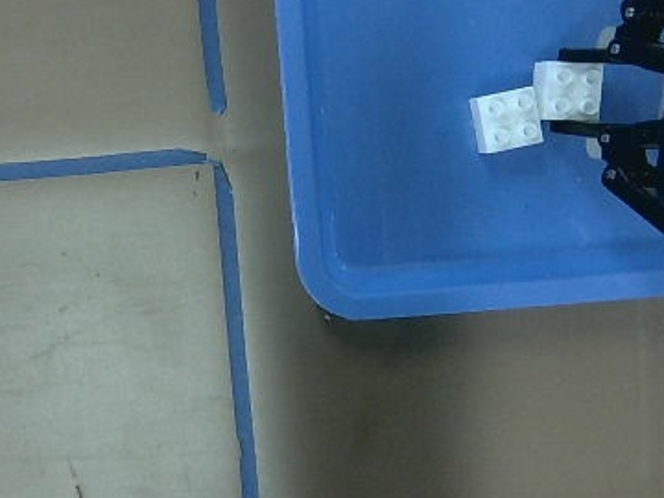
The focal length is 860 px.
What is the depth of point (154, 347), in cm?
50.8
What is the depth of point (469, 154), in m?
0.497
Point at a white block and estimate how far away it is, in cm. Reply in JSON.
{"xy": [506, 117], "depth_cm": 47.6}
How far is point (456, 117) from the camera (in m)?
0.495
